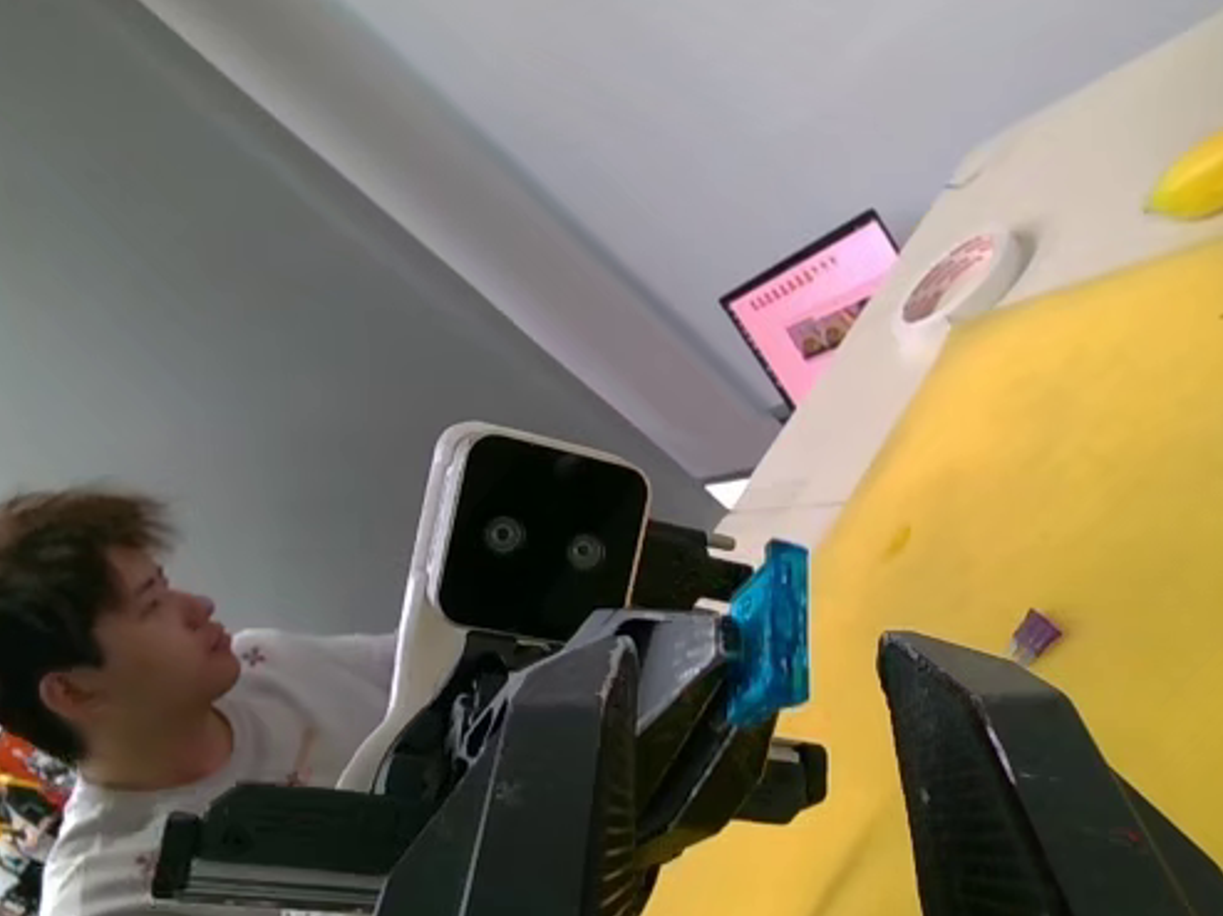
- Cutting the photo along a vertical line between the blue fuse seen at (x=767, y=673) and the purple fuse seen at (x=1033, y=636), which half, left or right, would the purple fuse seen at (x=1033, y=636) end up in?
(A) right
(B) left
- A
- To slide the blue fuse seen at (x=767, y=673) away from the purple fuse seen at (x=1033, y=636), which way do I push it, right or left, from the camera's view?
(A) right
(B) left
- B
